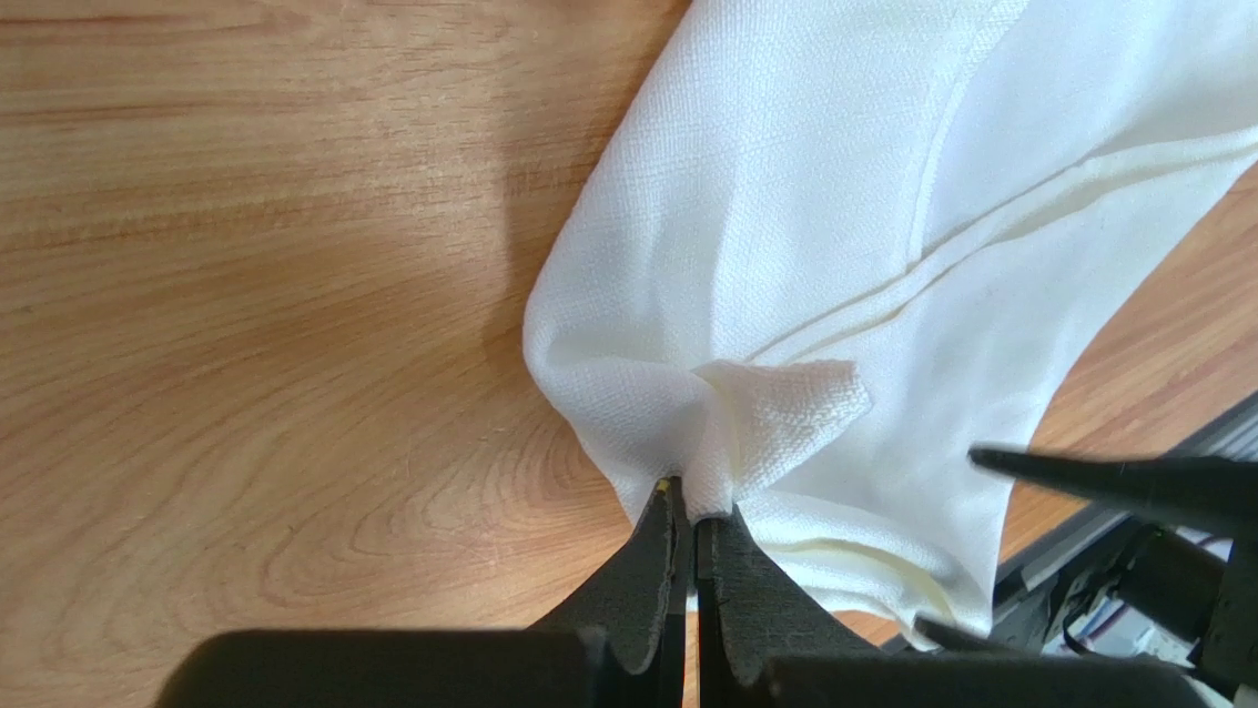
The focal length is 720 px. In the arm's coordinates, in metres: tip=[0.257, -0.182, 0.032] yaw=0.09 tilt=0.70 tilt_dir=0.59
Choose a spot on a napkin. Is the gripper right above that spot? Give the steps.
Napkin: at (912, 233)
Going straight down, the gripper lands at: (630, 442)
Gap right in the picture ≈ 0.088 m
Gap up in the picture ≈ 0.033 m
Picture right, in the arm's axes = (cos(yaw), sin(yaw)) = (cos(0.09), sin(0.09)) = (0.996, 0.090)
Picture up, in the arm's axes = (-sin(yaw), cos(yaw)) = (-0.090, 0.996)
Move = gap right · picture right + gap up · picture up = 0.088 · (0.996, 0.090) + 0.033 · (-0.090, 0.996) = (0.085, 0.041) m
New position = tip + move = (0.257, -0.182) + (0.085, 0.041) = (0.342, -0.141) m
Distance to move = √(0.085² + 0.041²) = 0.094 m
Lined up (within 0.02 m)? 0.094 ≥ 0.02, so no
